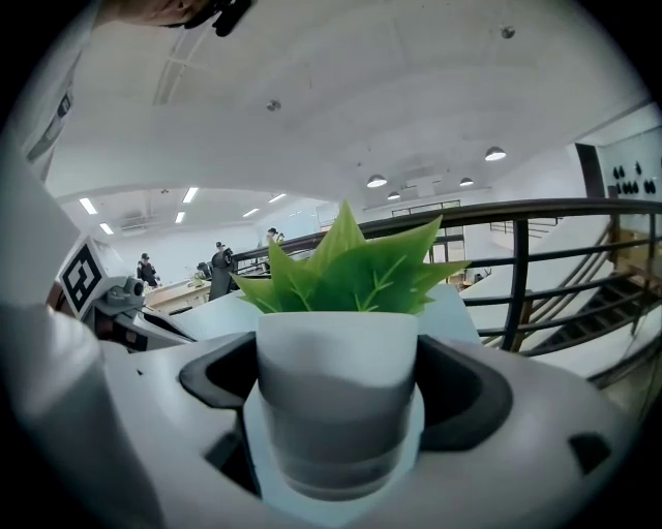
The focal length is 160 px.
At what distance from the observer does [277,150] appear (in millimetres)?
2836

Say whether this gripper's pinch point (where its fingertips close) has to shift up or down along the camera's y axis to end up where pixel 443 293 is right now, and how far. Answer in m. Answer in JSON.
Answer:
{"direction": "down", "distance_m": 0.050}

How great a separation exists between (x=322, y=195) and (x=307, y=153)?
1.257m

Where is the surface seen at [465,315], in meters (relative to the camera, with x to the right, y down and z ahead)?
(0.314, 0.132, 0.303)

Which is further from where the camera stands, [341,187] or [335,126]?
[341,187]

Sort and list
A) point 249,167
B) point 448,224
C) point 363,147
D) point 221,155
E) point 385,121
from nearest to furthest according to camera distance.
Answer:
point 448,224 → point 221,155 → point 249,167 → point 385,121 → point 363,147

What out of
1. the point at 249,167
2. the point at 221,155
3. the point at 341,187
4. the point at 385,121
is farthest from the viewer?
the point at 341,187

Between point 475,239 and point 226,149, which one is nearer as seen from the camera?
point 226,149

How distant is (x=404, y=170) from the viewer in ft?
17.377

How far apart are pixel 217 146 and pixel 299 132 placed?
6.390ft

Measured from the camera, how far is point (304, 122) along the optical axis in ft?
8.850

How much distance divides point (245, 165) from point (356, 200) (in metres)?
4.883

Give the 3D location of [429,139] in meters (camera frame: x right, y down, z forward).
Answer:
(2.704, -3.515, 3.431)

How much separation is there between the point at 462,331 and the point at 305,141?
4548 millimetres

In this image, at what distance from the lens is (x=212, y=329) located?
461 millimetres

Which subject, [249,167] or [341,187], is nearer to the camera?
[249,167]

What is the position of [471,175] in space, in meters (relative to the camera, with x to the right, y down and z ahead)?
(5.210, -3.336, 4.441)

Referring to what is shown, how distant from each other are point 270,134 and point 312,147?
1.360 meters

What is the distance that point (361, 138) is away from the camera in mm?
3503

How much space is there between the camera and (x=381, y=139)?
3.577 meters

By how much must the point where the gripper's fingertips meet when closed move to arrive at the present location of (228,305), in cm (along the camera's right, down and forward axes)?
(-55.2, 17.5, 59.2)

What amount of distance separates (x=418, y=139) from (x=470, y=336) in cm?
531.6

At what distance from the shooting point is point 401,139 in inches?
139.81

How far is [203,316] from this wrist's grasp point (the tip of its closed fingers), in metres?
0.808

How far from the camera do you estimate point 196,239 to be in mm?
5440

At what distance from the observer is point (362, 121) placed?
2.861 metres

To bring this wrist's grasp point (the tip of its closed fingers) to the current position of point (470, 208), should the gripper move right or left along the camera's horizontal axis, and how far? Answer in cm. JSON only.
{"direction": "right", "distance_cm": 51.0}
